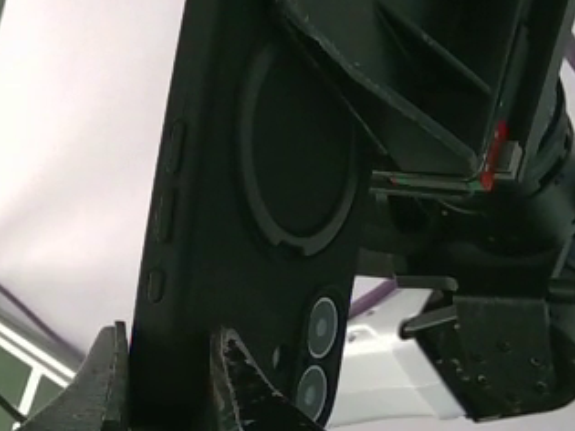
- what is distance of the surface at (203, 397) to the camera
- About 0.14 m
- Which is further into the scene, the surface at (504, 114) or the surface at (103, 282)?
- The surface at (103, 282)
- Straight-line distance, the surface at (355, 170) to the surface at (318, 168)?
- About 0.02 m
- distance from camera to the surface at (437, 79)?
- About 0.22 m
